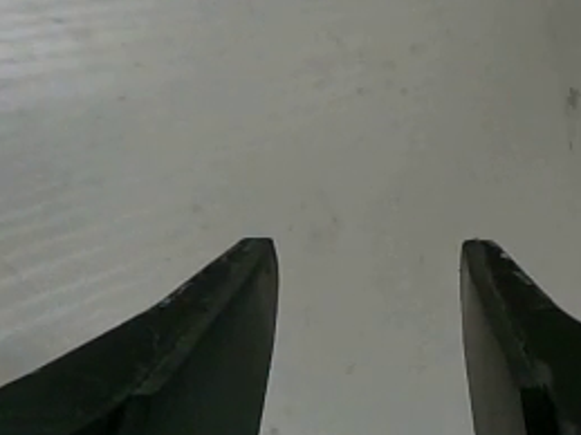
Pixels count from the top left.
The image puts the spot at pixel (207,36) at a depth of 21.6 centimeters.
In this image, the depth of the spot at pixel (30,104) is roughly 18.8 centimeters.
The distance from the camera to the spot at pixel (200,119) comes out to 21.4 centimeters.
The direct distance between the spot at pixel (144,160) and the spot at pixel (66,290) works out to 3.4 centimeters.
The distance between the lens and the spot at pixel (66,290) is 19.1 centimeters.
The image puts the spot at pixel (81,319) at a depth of 19.3 centimeters.
